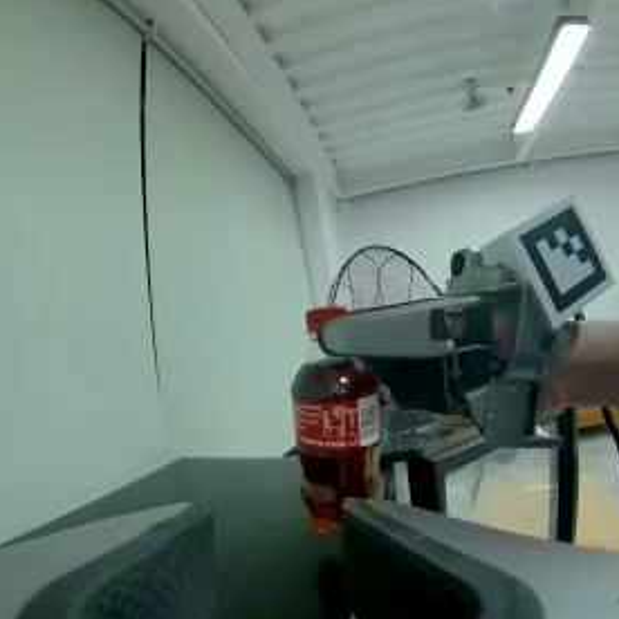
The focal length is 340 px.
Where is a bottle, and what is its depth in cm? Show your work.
Position in the image: (335, 393)
Opposite edges: (295, 420), (378, 416)
Apparent span = √((378 − 295)² + (420 − 416)²) = 83 px
Actual span ≈ 5.1 cm
Distance = focal length × actual span / apparent span = 340 × 5.1 / 83 = 20.9 cm
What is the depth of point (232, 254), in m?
1.564
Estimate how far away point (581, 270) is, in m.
0.165
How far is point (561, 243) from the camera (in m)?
0.167
